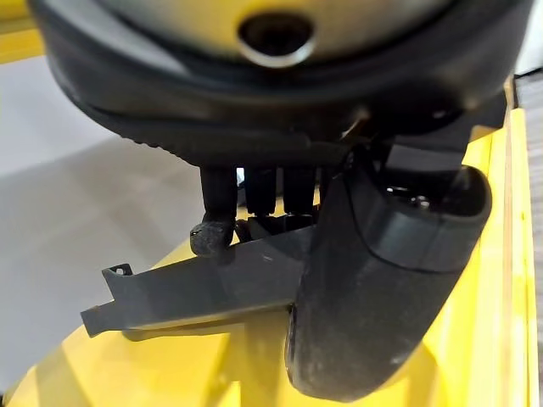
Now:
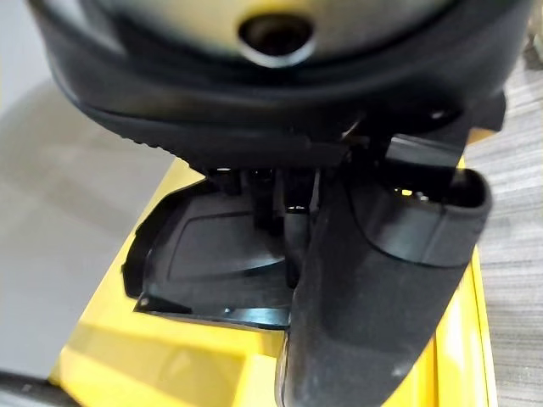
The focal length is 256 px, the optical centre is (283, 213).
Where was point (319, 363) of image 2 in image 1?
moved
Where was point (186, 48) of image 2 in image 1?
on the gripper
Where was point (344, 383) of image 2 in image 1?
moved
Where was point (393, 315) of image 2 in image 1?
on the gripper
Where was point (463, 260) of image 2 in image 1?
on the gripper
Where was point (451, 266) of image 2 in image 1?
on the gripper
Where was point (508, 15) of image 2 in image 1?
on the gripper
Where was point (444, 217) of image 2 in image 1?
on the gripper
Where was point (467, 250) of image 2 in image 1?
on the gripper
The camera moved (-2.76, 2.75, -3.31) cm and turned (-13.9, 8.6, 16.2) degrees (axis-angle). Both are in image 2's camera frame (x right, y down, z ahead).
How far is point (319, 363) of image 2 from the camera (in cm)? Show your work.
In image 1: it moved, so can't triangulate
Estimated depth ≈ 8.3 cm
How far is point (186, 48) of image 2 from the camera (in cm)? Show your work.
In image 1: it moves with the camera, so can't triangulate
Estimated depth ≈ 5.0 cm
